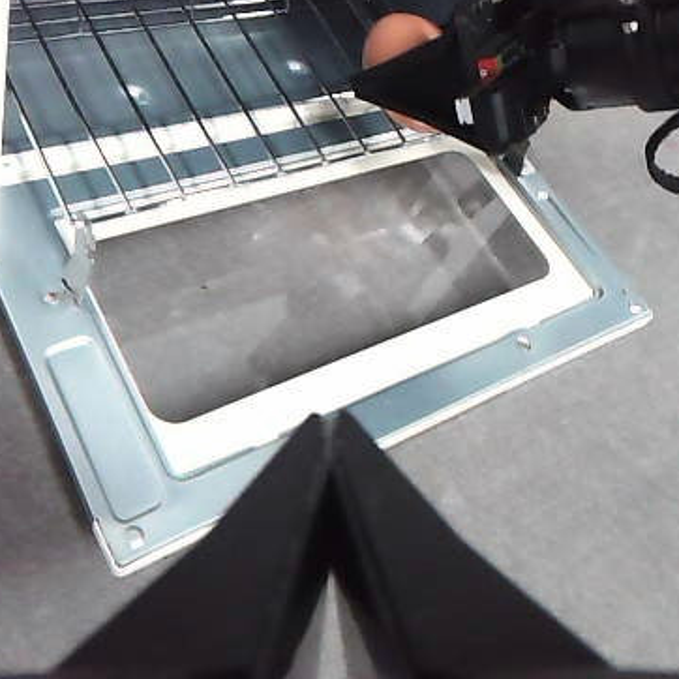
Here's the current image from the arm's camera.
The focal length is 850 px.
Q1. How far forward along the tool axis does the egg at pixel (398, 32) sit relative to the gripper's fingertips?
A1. Around 32 cm.

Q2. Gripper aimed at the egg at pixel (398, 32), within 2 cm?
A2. Nope.

